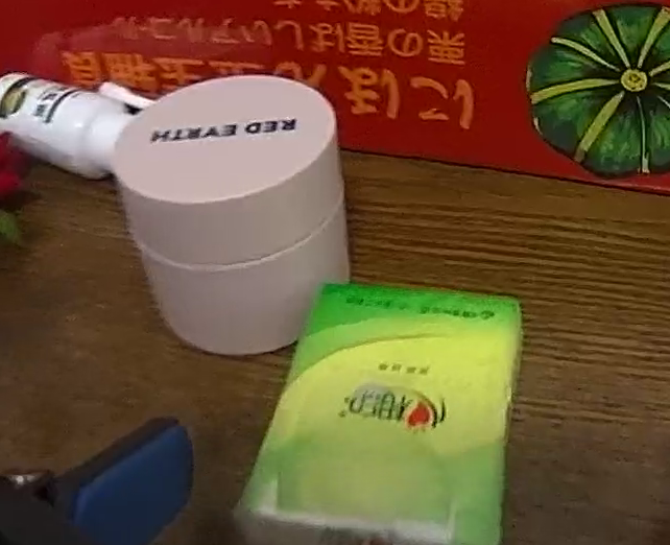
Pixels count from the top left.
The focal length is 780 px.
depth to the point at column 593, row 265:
8.4 inches
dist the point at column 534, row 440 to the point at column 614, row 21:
4.5 inches
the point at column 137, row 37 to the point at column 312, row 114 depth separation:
2.7 inches
